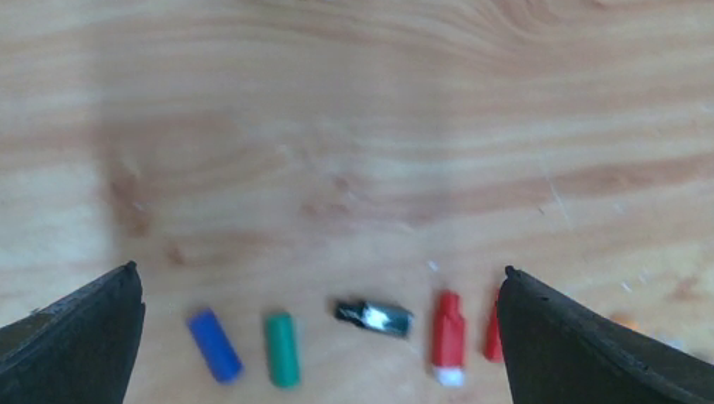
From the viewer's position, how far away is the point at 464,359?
291mm

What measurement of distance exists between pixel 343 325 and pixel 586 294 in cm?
12.6

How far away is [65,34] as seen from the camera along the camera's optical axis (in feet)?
0.788

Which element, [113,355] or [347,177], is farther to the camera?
[347,177]

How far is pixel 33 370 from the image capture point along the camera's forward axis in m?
0.088

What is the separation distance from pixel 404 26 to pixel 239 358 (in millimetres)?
166

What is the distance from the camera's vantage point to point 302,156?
10.56 inches

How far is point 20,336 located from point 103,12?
186mm

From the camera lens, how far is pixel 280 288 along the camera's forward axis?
0.266 meters

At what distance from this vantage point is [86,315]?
0.109 m

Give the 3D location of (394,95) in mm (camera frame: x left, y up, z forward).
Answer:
(-17, 48, 280)

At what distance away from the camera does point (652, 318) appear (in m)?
0.322

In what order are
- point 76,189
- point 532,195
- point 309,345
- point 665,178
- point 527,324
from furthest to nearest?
point 665,178, point 532,195, point 309,345, point 76,189, point 527,324

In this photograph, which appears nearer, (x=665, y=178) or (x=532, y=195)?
(x=532, y=195)

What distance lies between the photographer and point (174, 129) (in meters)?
0.253

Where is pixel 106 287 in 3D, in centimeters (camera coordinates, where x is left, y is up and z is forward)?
(5.1, -1.7, 12.2)

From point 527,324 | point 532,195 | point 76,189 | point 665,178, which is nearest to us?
point 527,324

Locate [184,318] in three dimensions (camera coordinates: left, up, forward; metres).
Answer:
(0.073, -0.049, 0.254)

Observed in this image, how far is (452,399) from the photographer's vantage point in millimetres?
290

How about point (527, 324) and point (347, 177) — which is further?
point (347, 177)

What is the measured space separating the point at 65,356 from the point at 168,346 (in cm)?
15.9

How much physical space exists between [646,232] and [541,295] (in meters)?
0.225

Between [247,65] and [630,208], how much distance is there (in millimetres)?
204
